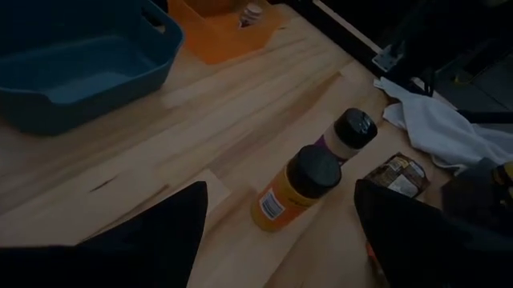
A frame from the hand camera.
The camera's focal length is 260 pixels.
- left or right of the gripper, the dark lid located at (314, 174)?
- Right.
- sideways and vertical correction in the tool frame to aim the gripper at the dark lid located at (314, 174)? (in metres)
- Right by 0.038 m, down by 0.045 m.
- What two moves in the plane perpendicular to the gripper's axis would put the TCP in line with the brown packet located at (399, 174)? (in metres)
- Right by 0.230 m, down by 0.141 m.
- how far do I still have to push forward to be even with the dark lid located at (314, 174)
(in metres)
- 0.107 m.
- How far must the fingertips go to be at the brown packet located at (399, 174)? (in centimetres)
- 40.5 cm.
